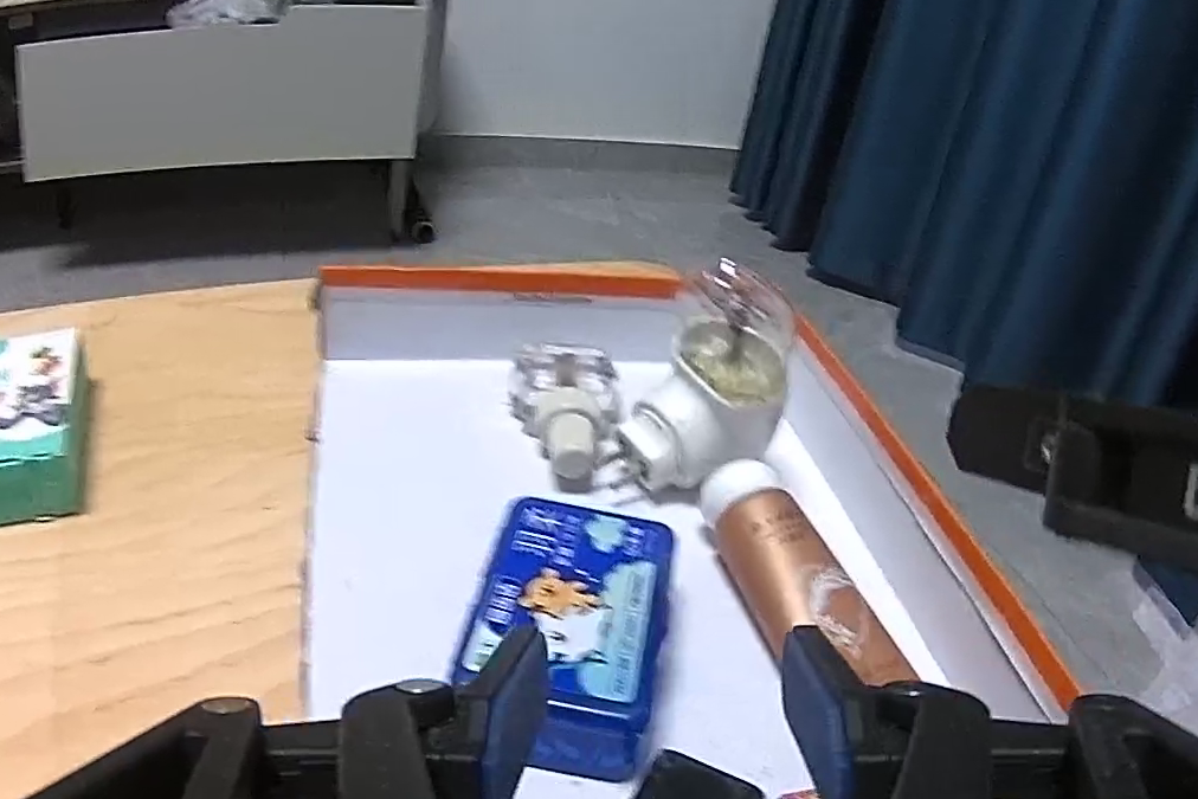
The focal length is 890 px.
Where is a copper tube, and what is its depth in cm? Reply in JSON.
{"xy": [800, 573], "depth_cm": 31.1}
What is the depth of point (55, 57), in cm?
90.7
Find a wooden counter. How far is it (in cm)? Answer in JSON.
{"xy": [19, 620], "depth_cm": 24.7}
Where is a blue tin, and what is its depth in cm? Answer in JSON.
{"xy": [569, 609], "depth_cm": 26.6}
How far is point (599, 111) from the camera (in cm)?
180.7
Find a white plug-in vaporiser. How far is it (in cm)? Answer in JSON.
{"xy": [717, 395], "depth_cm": 34.8}
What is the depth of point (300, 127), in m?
1.15
